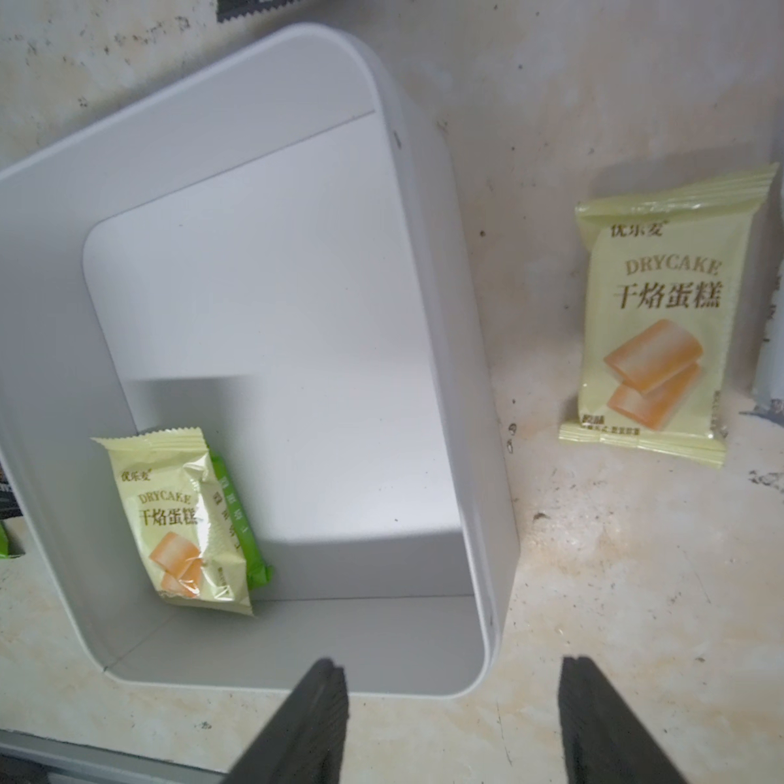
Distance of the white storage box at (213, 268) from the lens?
It's 7.3 in away.
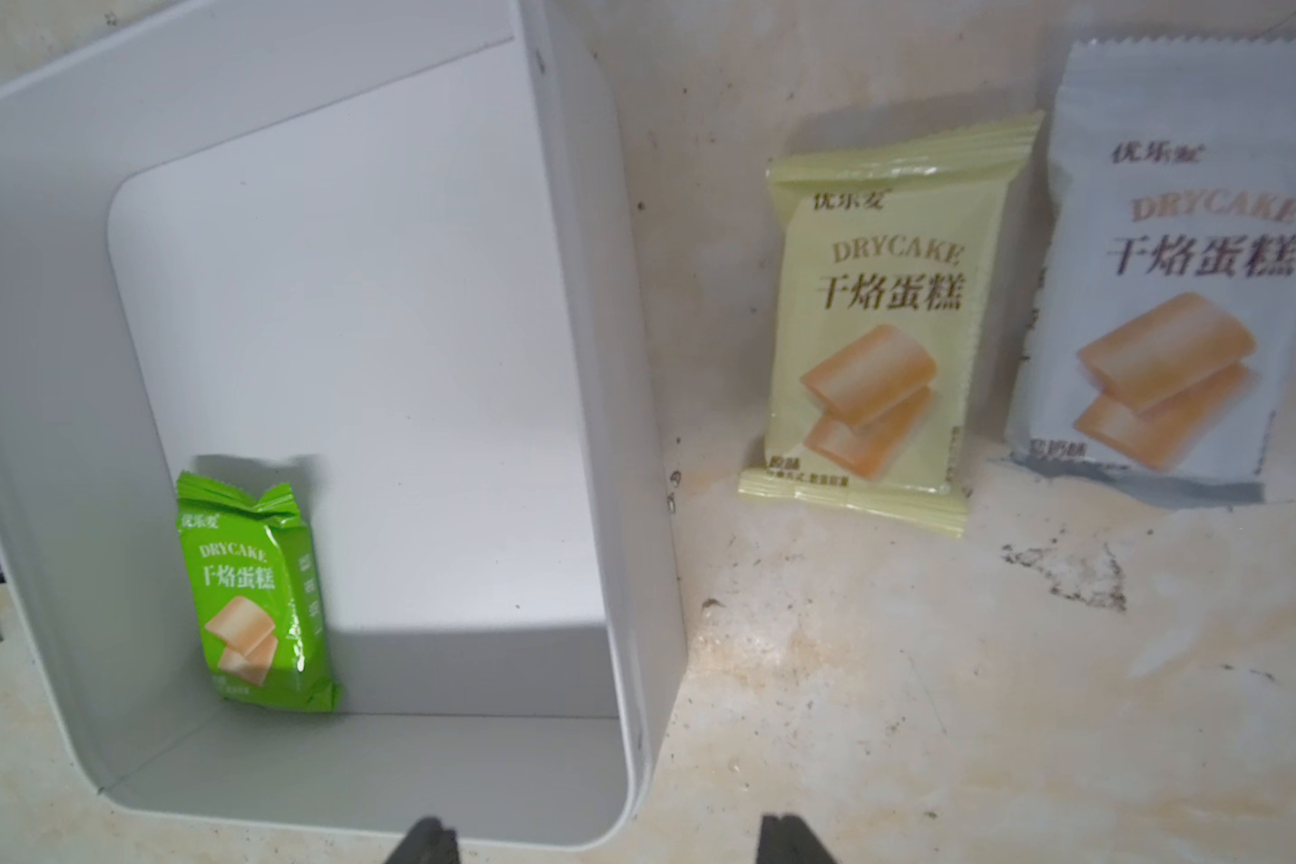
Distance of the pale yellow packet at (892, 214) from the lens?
It's 5.3 in away.
